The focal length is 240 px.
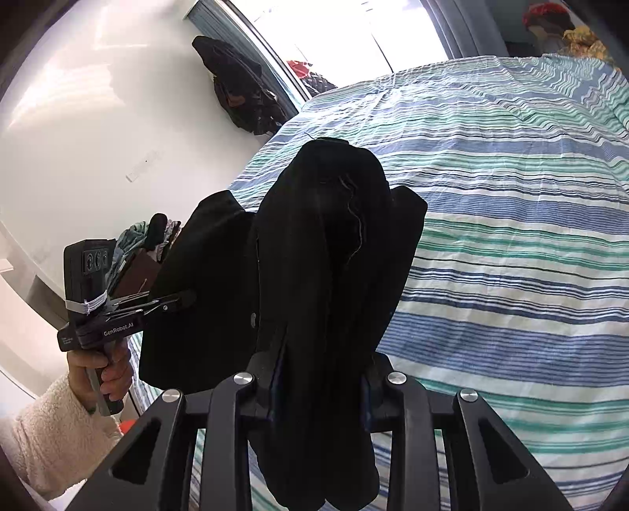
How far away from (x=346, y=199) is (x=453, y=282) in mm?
201

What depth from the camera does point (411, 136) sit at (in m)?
0.467

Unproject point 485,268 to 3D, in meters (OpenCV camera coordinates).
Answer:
(0.188, 0.000, 0.224)

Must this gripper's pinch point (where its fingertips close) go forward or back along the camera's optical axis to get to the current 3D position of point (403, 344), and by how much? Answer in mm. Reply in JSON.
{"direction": "forward", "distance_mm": 99}

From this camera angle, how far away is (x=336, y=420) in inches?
3.33

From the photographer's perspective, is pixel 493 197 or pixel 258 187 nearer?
pixel 493 197

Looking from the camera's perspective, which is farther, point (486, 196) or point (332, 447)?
point (486, 196)

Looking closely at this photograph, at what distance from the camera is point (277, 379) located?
77 millimetres

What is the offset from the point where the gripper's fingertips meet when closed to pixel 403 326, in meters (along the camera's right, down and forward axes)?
(0.089, 0.025, 0.111)

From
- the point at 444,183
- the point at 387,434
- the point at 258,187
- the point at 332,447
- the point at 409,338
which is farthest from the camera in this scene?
the point at 258,187

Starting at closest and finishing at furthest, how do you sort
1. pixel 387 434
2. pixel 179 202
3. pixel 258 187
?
1. pixel 387 434
2. pixel 258 187
3. pixel 179 202

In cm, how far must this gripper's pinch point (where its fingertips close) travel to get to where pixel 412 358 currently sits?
13.6

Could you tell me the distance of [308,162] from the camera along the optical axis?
9.4 cm

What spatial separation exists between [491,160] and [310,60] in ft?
10.291

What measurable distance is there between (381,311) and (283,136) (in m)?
1.092

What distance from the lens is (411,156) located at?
41.7 cm

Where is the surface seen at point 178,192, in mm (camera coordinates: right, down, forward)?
(-1205, -662, 1767)

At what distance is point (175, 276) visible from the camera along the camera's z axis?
21.9cm

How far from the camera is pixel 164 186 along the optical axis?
65.52 inches

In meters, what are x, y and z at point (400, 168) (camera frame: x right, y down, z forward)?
(0.154, -0.188, 0.408)

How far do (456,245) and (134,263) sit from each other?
168.6 cm

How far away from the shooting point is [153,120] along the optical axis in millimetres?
1464

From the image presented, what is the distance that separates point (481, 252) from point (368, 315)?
223 millimetres

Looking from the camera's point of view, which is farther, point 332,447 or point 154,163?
point 154,163

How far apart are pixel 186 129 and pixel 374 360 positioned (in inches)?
95.93

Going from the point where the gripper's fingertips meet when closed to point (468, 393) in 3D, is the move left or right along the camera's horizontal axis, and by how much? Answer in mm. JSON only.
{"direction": "right", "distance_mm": 50}

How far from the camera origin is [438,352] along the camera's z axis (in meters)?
0.203
